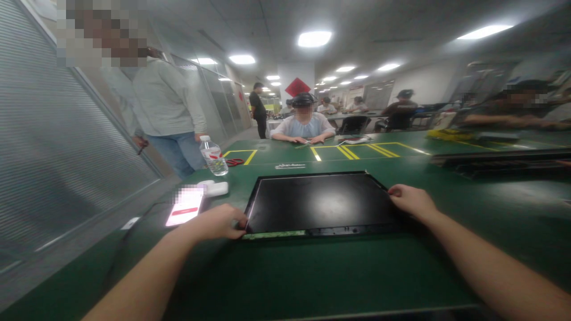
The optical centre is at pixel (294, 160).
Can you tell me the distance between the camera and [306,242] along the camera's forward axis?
0.973 feet

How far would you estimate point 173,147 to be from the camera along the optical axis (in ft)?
3.602

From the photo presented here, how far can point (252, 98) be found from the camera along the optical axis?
2516 millimetres

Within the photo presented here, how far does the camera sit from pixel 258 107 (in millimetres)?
2695

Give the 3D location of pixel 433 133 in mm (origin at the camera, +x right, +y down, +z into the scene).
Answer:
(1044, -269, 1053)

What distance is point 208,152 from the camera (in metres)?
0.541

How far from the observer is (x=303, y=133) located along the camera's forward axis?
128.7 cm

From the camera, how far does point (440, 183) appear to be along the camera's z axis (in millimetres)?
610

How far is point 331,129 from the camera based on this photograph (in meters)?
1.188

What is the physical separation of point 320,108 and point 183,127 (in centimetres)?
357.2

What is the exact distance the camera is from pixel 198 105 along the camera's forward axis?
101.8 centimetres

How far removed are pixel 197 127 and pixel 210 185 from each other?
789 millimetres

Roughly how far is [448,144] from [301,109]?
107.1 centimetres

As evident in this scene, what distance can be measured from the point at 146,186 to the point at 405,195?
2.525 meters

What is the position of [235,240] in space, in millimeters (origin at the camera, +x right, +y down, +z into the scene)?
(-130, 231, 302)

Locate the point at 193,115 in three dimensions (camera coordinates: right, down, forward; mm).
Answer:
(-728, -423, 998)

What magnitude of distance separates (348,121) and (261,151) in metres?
1.921
